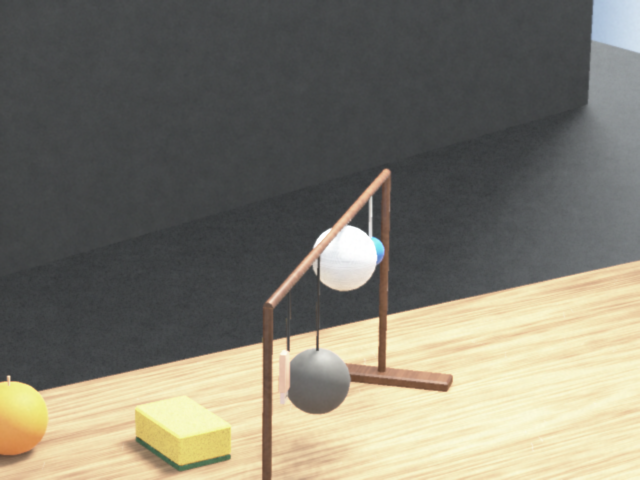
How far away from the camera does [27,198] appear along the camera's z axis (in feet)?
17.537

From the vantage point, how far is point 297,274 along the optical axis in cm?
199.5

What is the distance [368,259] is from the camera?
7.124 feet

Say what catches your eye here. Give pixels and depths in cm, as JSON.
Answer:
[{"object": "sponge", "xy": [182, 433], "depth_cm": 216.6}, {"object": "plug", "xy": [284, 375], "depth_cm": 199.1}]

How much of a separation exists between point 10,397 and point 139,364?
2582mm

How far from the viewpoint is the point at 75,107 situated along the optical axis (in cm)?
540.4

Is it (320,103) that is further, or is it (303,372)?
(320,103)

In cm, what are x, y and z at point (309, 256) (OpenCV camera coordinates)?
(-1.0, 1.6, 204.4)

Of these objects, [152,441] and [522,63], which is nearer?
[152,441]

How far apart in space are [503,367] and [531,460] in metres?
0.272

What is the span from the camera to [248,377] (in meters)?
2.429

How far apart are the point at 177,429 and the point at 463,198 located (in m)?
3.941

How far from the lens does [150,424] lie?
2.208 metres

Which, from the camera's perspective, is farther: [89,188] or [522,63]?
[522,63]

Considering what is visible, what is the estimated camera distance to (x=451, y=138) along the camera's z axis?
6.637m

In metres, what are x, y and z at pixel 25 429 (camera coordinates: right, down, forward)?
(-0.302, 0.194, 2.173)

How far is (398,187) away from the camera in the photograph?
6.165 metres

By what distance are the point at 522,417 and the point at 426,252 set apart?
3.254 meters
